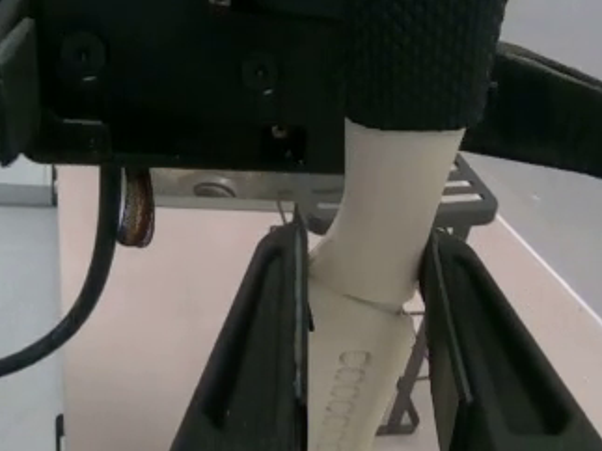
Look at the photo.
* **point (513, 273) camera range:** 744 millimetres
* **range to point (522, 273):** 744 millimetres
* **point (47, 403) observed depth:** 1295 millimetres
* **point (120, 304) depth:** 535 millimetres
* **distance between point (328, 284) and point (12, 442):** 1298 millimetres
